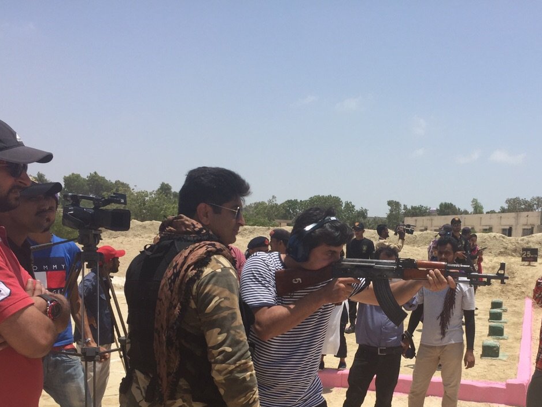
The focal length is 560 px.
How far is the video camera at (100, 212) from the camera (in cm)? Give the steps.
Opposite edges: (62, 213), (131, 213)
Real size ≈ 34.9 cm
Size in pixels = 131 - 62 = 69 px
Distance from the camera = focal length * real size / size in pixels = 560 * 34.9 / 69 = 283.2 cm
